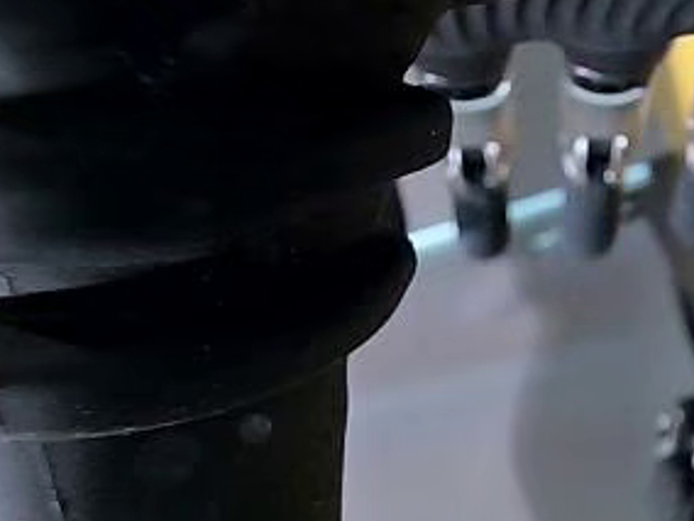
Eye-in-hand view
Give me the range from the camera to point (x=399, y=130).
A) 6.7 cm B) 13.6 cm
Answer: A) 6.7 cm
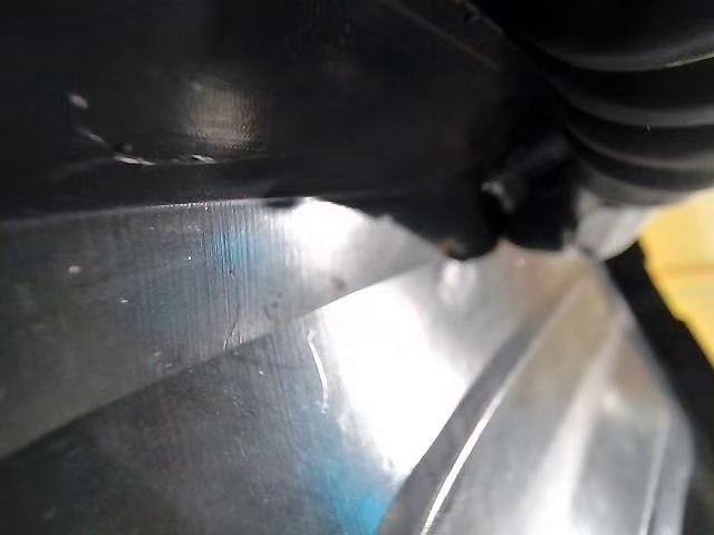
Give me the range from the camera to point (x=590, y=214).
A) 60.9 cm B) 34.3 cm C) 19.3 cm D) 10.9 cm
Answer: D) 10.9 cm
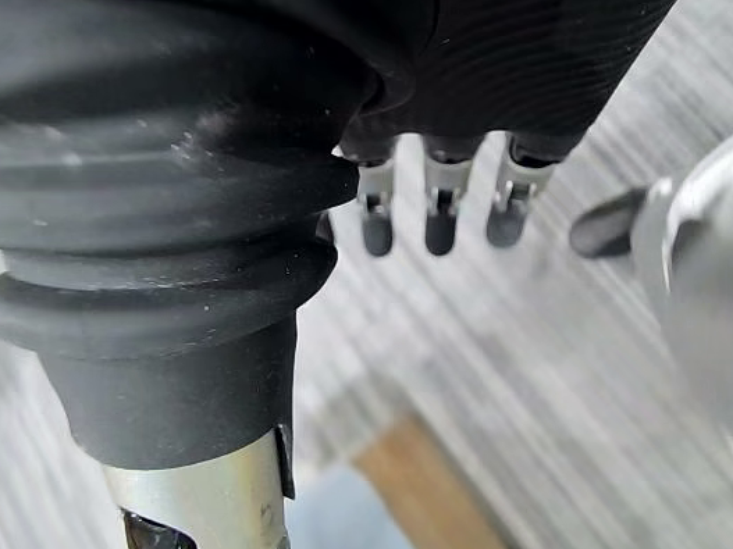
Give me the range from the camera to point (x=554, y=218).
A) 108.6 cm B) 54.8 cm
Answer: B) 54.8 cm
